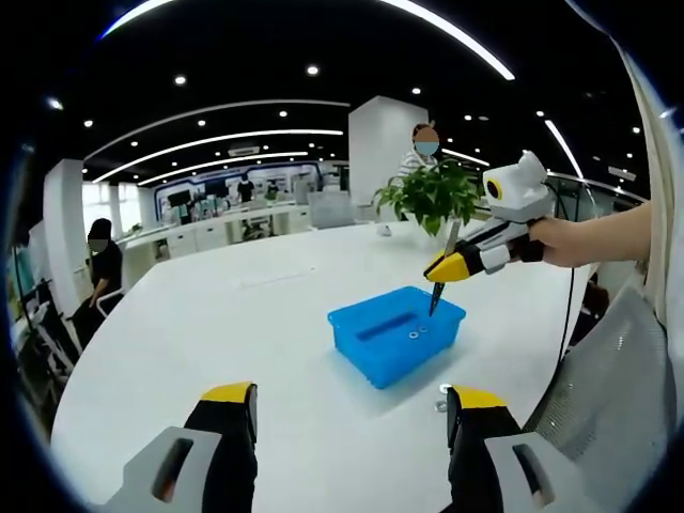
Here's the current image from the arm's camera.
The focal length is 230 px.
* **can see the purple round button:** no
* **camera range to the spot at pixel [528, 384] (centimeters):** 21.4
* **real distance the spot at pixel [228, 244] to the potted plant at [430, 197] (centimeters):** 245.9
